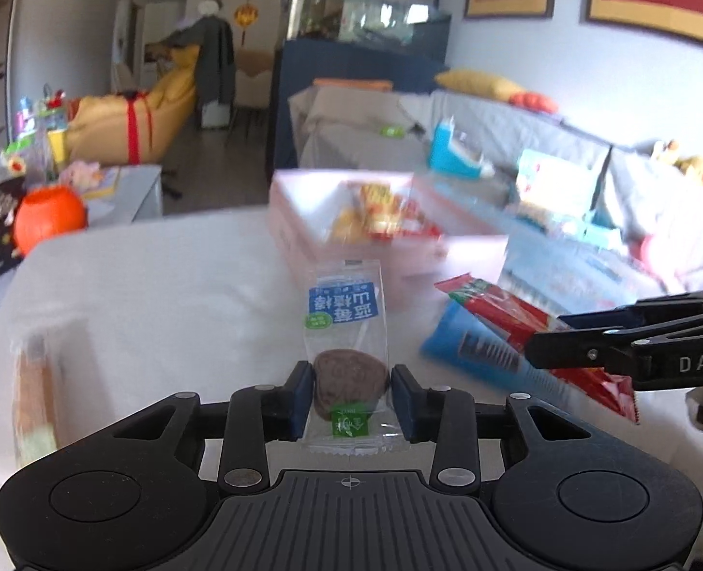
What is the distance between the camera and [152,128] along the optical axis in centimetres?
145.1

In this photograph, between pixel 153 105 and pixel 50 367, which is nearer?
pixel 50 367

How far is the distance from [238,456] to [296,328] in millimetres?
215

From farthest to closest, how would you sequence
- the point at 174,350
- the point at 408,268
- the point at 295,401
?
the point at 408,268, the point at 174,350, the point at 295,401

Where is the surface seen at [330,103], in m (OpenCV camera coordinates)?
(-0.099, -0.870, 1.578)

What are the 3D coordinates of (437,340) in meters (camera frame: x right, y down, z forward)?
(0.067, 0.043, 0.277)

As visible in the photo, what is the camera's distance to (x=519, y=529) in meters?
0.044

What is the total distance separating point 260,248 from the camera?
37.9 centimetres

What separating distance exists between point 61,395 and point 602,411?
40.6 centimetres

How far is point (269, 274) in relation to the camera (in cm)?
34.0

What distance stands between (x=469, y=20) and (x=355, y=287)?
2177mm

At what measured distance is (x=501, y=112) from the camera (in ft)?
4.155

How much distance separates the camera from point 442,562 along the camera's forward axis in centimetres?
4.0

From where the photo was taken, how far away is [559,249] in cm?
67.6

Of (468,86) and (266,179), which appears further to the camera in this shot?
(266,179)

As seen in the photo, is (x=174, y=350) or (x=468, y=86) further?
(x=468, y=86)

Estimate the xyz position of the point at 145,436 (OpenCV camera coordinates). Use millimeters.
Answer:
(-51, 37, 73)

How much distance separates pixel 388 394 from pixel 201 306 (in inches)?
8.10

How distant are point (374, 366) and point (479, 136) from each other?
1518mm

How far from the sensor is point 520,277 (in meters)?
0.574

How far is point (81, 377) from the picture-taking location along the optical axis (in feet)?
0.646

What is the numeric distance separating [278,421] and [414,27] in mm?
2357

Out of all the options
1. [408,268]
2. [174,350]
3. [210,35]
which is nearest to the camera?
[174,350]
